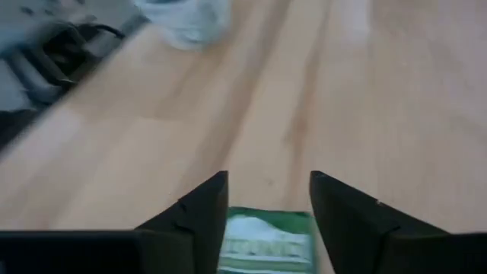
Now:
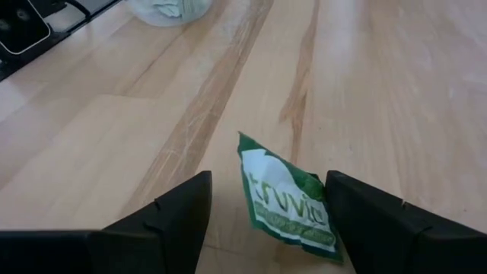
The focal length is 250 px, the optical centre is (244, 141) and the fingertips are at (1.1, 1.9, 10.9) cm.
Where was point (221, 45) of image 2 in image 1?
[236, 69]
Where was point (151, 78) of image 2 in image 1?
[178, 101]
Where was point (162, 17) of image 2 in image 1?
[185, 40]
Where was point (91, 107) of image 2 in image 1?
[133, 130]
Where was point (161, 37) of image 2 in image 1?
[185, 60]
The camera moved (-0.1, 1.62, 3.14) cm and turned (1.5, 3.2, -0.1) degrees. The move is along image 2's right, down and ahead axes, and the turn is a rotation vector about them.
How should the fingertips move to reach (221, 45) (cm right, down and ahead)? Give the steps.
Same point in image 1: (236, 69)
Lens distortion: small
Without the rotation = (236, 69) rotated by (-1.5, -3.2, 0.1) degrees = (222, 76)
Shift in y = 76 − 45 = 31 px
Pixels from centre = 76 − 141 = -65 px
Depth = (focal length × move down − pixels from centre × move ahead) / shift = (250 × 1.62 − (-65) × 3.14) / 31 = (405 − (-204.1)) / 31 = 609.1 / 31 = 19.6 cm
Right of the camera = (x − centre x) × depth / focal length = (221 − 244) × 19.6 / 250 = -1.8 cm
Down from the camera = (y − centre y) × depth / focal length = (45 − 141) × 19.6 / 250 = -7.5 cm
Offset = (right, down, depth) − fingertips = (-1.8, -7.5, 19.6) − (1.1, 1.9, 10.9) = (-2.9, -9.4, 8.7) cm
Is that point where the fingertips would close? no
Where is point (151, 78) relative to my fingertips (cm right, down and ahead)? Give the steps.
Same point in image 1: (178, 101)
Lens distortion: small
Without the rotation = (178, 101) rotated by (-1.5, -3.2, 0.1) degrees = (163, 107)
Shift in y = 107 − 78 = 29 px
Pixels from centre = 107 − 141 = -34 px
Depth = (focal length × move down − pixels from centre × move ahead) / shift = (250 × 1.62 − (-34) × 3.14) / 29 = (405 − (-106.76)) / 29 = 511.76 / 29 = 17.6 cm
Right of the camera = (x − centre x) × depth / focal length = (151 − 244) × 17.6 / 250 = -6.5 cm
Down from the camera = (y − centre y) × depth / focal length = (78 − 141) × 17.6 / 250 = -4.4 cm
Offset = (right, down, depth) − fingertips = (-6.5, -4.4, 17.6) − (1.1, 1.9, 10.9) = (-7.6, -6.3, 6.7) cm
Is that point where the fingertips would close? no
